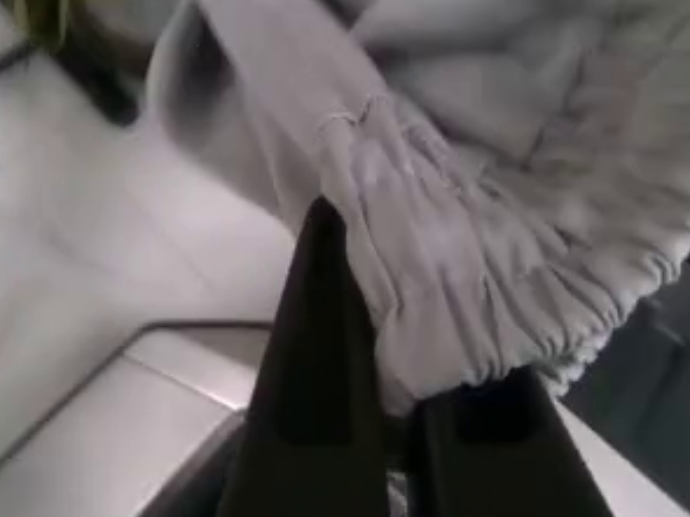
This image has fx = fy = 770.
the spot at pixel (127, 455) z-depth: 529 millimetres.
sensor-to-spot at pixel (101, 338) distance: 806 millimetres.
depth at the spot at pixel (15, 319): 782 millimetres.
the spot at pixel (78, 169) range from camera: 851 millimetres.
